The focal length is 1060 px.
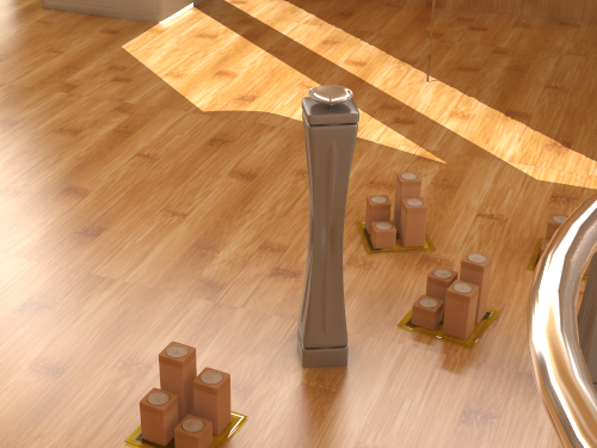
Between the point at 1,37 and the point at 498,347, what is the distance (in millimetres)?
2140

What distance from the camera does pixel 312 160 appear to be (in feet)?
5.33

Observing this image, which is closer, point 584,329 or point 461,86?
point 584,329

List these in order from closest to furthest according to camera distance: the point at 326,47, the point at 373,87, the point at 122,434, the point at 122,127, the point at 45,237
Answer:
the point at 122,434
the point at 45,237
the point at 122,127
the point at 373,87
the point at 326,47

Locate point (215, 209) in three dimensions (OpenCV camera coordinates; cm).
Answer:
(-18, -3, 231)

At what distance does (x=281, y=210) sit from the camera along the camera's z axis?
7.58 ft

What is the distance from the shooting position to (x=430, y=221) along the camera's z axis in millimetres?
2278

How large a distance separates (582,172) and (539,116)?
34cm

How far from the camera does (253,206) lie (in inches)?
91.7

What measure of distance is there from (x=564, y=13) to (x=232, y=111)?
1.01m

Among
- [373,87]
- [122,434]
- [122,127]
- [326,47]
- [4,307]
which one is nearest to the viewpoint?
[122,434]

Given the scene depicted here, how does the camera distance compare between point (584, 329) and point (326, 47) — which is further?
point (326, 47)

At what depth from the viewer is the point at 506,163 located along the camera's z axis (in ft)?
8.36

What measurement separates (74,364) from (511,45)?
1.76m

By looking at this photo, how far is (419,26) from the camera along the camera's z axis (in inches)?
137

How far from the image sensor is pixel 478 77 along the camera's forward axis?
306 cm

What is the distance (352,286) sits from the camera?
204 centimetres

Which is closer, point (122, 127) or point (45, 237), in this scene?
point (45, 237)

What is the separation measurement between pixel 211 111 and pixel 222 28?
0.72m

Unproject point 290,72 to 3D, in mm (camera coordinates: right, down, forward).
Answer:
(-24, -439, 3088)

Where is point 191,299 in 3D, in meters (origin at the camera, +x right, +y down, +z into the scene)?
(-0.20, 0.14, 1.98)

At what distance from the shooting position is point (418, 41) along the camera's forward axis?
334 cm

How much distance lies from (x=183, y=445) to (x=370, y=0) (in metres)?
2.46
